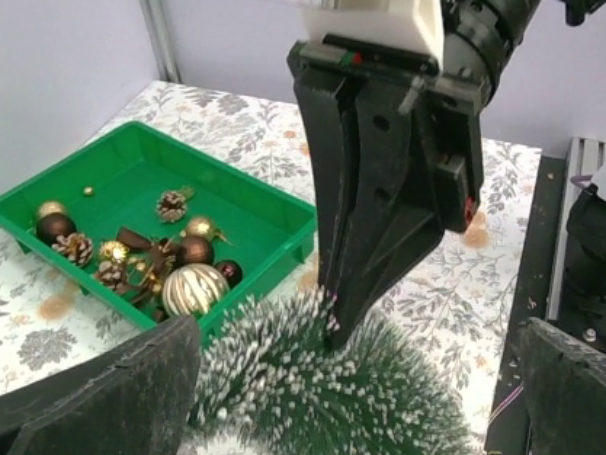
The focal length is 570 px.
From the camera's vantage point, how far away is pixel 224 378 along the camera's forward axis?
22.3cm

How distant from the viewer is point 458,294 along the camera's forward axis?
0.670 m

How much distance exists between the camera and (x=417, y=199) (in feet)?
0.832

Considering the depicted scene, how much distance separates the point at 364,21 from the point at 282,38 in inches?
31.67

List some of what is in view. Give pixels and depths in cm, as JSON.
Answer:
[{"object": "green bin", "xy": [112, 172], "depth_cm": 88.1}]

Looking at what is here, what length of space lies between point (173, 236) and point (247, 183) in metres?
0.122

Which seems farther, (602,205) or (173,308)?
(173,308)

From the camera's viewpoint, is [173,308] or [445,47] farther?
[173,308]

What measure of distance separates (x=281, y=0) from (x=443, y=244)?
592 mm

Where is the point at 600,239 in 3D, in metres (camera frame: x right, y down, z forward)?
(0.313, 0.012, 0.566)

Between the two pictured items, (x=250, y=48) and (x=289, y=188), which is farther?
(x=250, y=48)

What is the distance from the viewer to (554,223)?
2.462ft

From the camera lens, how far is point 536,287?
67.3 cm

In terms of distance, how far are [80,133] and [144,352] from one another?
0.913 m

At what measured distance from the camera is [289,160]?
34.97 inches

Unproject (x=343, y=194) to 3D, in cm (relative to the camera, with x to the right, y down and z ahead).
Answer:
(1.7, -1.4, 23.9)

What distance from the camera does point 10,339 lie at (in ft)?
2.234

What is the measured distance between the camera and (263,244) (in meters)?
0.753
